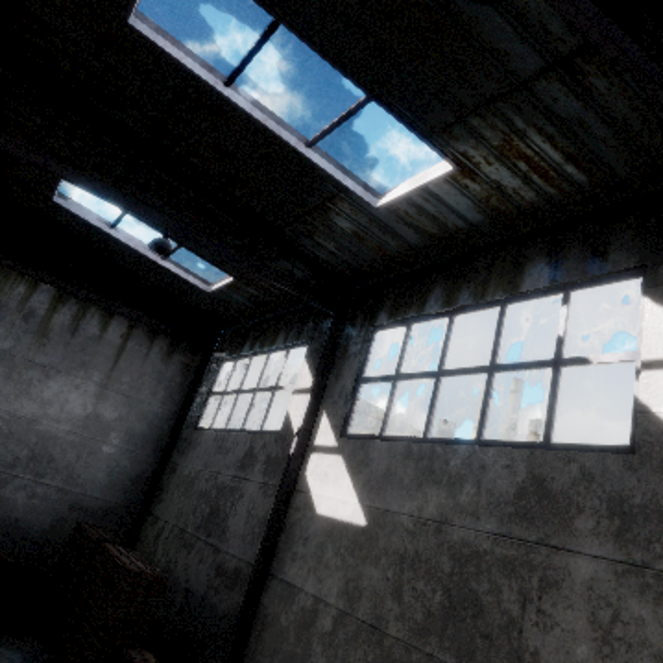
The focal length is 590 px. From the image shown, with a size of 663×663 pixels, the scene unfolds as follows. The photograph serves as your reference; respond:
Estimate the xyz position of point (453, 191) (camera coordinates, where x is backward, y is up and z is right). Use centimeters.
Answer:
(-810, 203, 176)

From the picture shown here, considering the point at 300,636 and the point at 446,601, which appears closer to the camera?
the point at 446,601

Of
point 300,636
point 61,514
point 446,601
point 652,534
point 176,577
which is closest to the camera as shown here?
point 652,534

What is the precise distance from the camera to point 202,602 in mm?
12533

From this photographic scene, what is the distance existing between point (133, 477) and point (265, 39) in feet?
45.8

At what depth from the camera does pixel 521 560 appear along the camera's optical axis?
21.2 ft

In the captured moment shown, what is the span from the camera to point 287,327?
14647mm

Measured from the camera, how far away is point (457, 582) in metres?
7.12

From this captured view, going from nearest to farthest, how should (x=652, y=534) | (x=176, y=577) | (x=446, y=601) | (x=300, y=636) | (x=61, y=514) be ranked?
(x=652, y=534), (x=446, y=601), (x=300, y=636), (x=176, y=577), (x=61, y=514)

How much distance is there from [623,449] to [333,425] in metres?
5.74

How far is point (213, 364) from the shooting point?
18450 millimetres

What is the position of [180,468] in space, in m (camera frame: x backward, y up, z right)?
(-17.03, -3.50, -3.98)

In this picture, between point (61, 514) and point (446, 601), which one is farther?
point (61, 514)

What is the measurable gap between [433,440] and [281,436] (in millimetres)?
4696

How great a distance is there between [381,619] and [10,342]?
42.3 ft

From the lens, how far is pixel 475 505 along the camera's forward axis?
287 inches

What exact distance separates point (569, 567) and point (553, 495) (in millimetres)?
702

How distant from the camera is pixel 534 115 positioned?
626 centimetres

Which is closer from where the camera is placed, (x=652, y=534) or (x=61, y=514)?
(x=652, y=534)

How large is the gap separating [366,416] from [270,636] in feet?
107

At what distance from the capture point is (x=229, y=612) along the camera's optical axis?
37.5 ft

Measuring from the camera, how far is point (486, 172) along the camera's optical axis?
747 cm

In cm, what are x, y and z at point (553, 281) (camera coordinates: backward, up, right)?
(-747, 68, 291)
